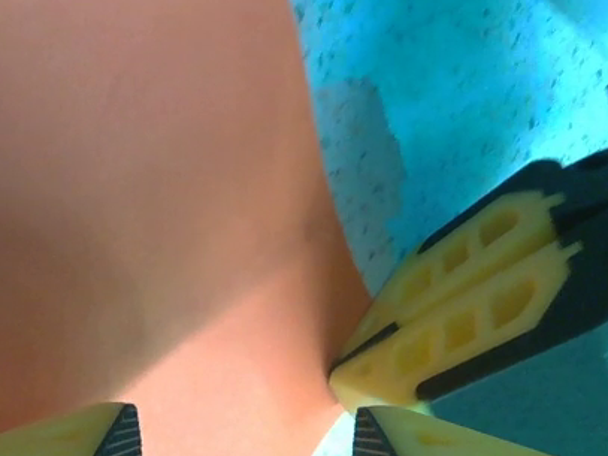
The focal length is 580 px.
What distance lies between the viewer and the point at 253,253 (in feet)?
0.398

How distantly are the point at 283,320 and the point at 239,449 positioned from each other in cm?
3.0

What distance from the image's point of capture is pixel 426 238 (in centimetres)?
15.2

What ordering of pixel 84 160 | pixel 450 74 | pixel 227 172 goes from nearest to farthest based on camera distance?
pixel 84 160, pixel 227 172, pixel 450 74

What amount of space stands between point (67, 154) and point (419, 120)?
0.306ft

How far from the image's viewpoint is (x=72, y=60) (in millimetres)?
88

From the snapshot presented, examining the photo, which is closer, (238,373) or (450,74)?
(238,373)

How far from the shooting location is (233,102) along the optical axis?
11.1 centimetres

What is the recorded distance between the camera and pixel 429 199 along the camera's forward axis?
0.162m

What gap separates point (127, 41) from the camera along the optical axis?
94 mm

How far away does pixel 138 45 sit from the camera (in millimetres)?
95

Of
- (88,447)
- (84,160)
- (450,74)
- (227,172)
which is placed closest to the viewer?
(88,447)

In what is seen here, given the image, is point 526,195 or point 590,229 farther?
point 526,195

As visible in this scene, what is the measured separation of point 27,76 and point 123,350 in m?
0.050

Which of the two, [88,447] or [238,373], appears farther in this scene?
[238,373]

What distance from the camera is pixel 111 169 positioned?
96 mm

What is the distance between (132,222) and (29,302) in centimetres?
2.2

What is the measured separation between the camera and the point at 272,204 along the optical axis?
0.123 m

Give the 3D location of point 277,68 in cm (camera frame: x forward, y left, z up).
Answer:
(11.7, 0.6, 3.2)

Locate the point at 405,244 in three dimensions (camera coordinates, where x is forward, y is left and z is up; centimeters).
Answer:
(15.8, -2.6, -0.4)

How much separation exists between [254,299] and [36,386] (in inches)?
1.86

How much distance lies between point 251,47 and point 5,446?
0.264 ft

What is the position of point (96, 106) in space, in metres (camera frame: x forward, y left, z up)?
(0.092, 0.034, 0.020)
